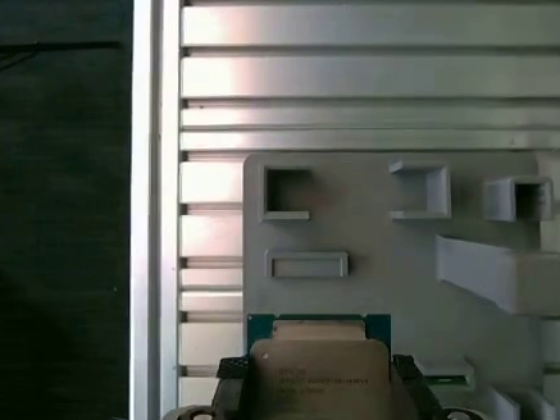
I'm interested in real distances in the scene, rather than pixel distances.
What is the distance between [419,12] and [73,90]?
106.4 centimetres

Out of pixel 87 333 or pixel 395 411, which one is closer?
pixel 395 411

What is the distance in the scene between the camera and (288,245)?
1.224 ft

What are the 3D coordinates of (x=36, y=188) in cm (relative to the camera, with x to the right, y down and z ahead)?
(-58.8, -5.1, 123.1)

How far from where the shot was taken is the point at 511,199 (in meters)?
0.33

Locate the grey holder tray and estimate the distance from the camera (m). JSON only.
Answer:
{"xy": [394, 250], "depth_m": 0.372}

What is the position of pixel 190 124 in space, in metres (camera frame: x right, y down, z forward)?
(-0.068, -0.064, 0.383)

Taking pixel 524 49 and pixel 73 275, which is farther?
pixel 73 275

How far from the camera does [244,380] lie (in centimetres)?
14.4

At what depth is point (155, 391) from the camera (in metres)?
0.38

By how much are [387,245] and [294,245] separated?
6.8 cm

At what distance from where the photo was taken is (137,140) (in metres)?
0.38

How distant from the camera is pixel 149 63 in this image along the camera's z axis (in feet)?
1.25

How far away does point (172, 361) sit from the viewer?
383 mm

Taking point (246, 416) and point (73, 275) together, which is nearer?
point (246, 416)

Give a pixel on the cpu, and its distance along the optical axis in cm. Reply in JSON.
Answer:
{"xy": [317, 400], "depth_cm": 15.6}

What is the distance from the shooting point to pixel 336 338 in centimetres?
15.7

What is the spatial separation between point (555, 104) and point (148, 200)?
12.48 inches

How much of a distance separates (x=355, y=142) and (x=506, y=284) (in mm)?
173
